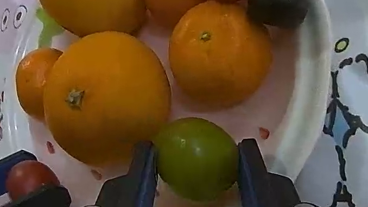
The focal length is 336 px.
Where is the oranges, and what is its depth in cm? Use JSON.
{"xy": [105, 98], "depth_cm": 12.9}
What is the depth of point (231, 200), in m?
0.124
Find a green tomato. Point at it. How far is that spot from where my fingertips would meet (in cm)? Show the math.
Where the fingertips would meet: at (197, 158), depth ≈ 12.9 cm
Green tomato: at (196, 158), depth ≈ 10.7 cm
Forward = object depth - fingertip depth = 10.7 - 12.9 = -2.2 cm
Right of the fingertips ≈ -0.1 cm
Down from the fingertips ≈ -0.6 cm
Total distance = sqrt(forward^2 + right^2 + down^2) = sqrt((-2.2)^2 + (-0.1)^2 + (-0.6)^2) = 2.3 cm
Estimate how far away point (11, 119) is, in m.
0.191
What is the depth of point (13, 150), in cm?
18.2
